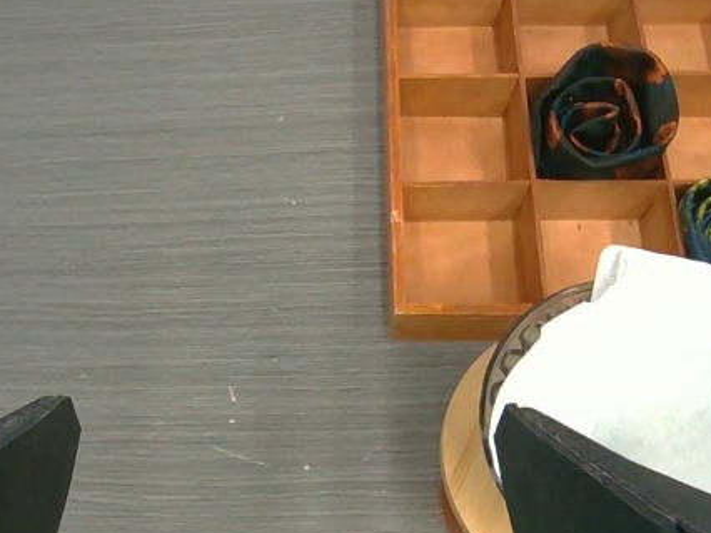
Determine the left-right offset of the wooden compartment tray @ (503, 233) from the fingertips. 5.7 in right
How much do the fingers need to go left or right to get in line with the pale paper filter? 4.9 in right
Quick check: fingertips to the pale paper filter, along the approach axis, how far? 2.3 in
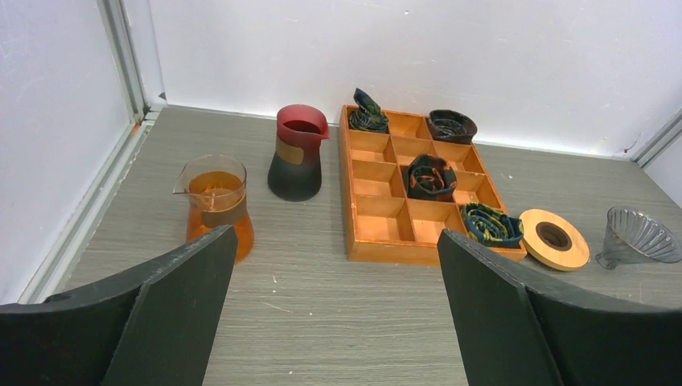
Determine the left-right offset of the orange compartment tray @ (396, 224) from the fingertips. 3.7 in right
How much do the fingers need to go left or right to get in line with the orange carafe? 6.2 in left
Quick check: fingertips to the orange compartment tray, along the approach axis, how far? 9.5 in
